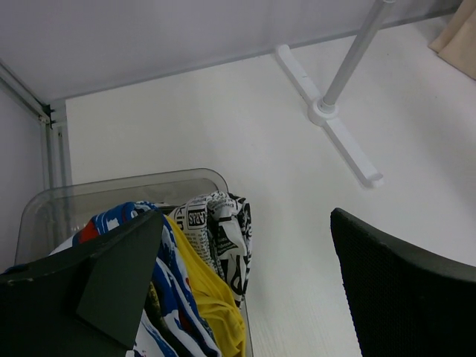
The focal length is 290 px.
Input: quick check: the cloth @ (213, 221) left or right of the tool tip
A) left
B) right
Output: A
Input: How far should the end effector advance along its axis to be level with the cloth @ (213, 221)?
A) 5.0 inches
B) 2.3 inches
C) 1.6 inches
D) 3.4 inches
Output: A
